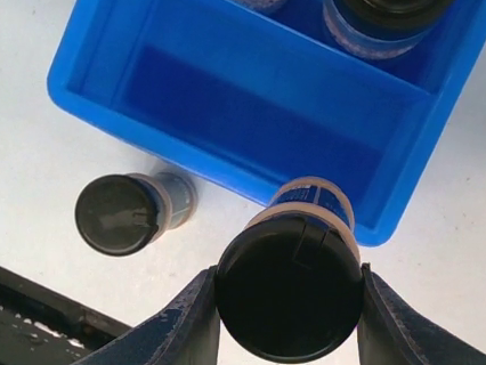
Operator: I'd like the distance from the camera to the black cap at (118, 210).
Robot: About 24.2cm from the camera.
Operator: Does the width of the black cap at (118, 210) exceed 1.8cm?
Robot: Yes
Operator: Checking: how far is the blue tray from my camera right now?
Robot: The depth is 33.2cm.
